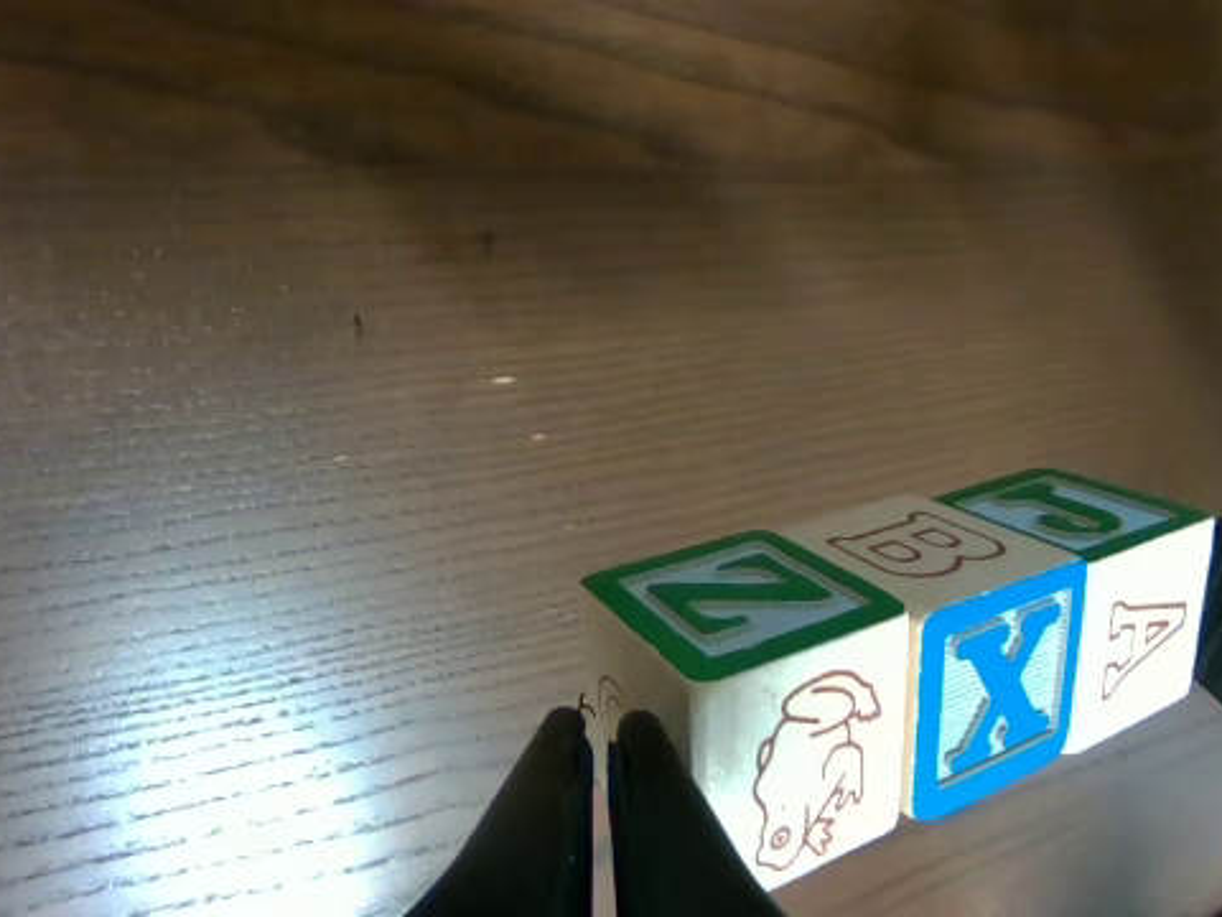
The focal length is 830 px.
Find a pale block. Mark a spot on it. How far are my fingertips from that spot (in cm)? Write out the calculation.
Where the fingertips would meet: pixel (596, 753), depth ~ 9.5 cm
Pale block: pixel (986, 584), depth ~ 10.0 cm
Forward = object depth - fingertip depth = 10.0 - 9.5 = 0.5 cm
Right of the fingertips ~ 4.7 cm
Down from the fingertips ~ -1.9 cm
Straight-line distance = sqrt(forward**2 + right**2 + down**2) = sqrt(0.5**2 + 4.7**2 + (-1.9)**2) = 5.1 cm
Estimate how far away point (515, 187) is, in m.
0.203
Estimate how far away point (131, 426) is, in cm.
17.5
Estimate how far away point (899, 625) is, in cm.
9.4
